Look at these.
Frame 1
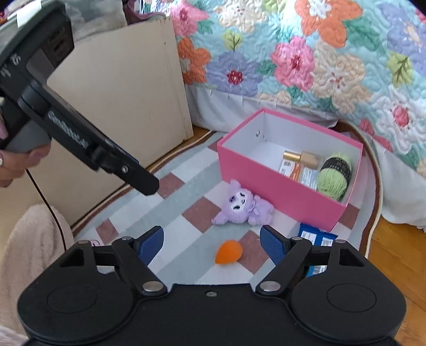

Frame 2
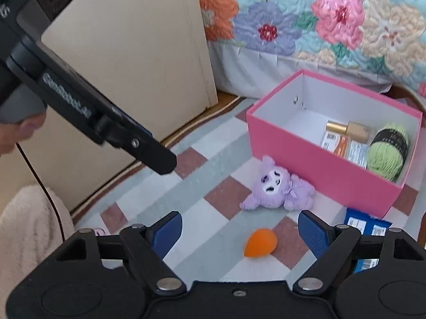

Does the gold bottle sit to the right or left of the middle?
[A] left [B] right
[B]
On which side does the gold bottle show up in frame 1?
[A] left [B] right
[B]
